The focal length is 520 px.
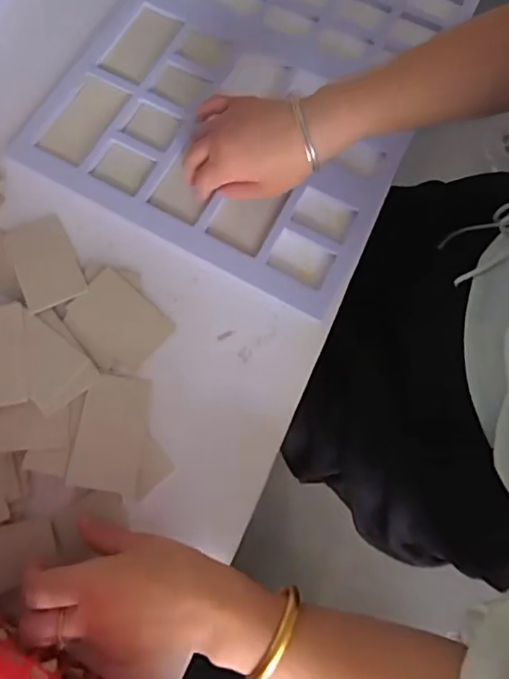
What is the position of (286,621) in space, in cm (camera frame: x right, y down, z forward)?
(2.0, 17.9, 38.1)

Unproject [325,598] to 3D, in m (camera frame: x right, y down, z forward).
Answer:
(0.134, 0.492, 1.135)

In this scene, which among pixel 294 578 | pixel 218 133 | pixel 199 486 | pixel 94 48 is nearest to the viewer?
pixel 218 133

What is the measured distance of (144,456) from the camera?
451 millimetres

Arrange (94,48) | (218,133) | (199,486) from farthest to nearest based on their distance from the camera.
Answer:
1. (94,48)
2. (199,486)
3. (218,133)

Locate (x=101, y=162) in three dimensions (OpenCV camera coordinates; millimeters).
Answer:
(-151, -176, 485)

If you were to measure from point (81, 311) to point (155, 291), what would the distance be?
6.7cm

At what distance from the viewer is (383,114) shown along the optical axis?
1.217 feet

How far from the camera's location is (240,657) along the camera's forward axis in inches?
14.77

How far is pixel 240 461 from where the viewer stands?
0.461m

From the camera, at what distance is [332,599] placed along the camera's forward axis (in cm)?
113.3

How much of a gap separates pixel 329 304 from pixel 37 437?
0.875ft

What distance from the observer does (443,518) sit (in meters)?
0.494

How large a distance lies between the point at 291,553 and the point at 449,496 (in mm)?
760

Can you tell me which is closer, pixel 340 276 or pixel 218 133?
pixel 218 133

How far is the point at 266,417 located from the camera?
468 mm

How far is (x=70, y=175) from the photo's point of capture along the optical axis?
1.568 ft

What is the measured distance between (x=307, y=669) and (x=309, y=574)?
840mm

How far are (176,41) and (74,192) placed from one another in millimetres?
199

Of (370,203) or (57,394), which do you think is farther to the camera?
(370,203)

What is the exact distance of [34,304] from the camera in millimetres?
455

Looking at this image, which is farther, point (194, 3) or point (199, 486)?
point (194, 3)

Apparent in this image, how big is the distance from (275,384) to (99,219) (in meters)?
0.225
